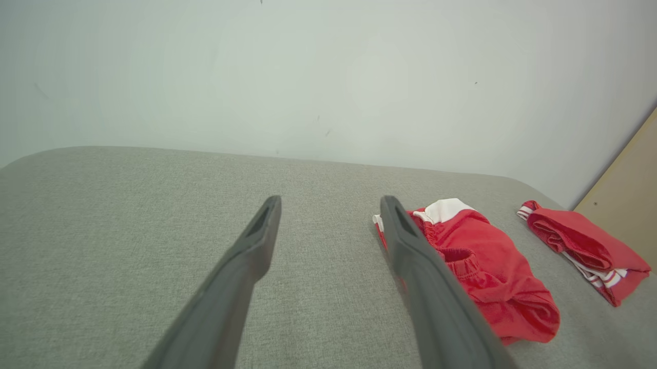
Question: Which is farther out, the point at <85, 159> or the point at <333, 255>?
Answer: The point at <85, 159>.

Question: i need the depth for the point at <148, 137>
Answer: 530 mm.

Question: The point at <584, 52> and the point at <282, 15>: which one is nearer to the camera?
Answer: The point at <282, 15>.

Question: Can you see whether the point at <474, 166> or the point at <303, 355> is farther from the camera?
Answer: The point at <474, 166>.

Question: How long would a straight line from the point at <148, 137> to the point at <85, 159> be?
Answer: 212 mm.

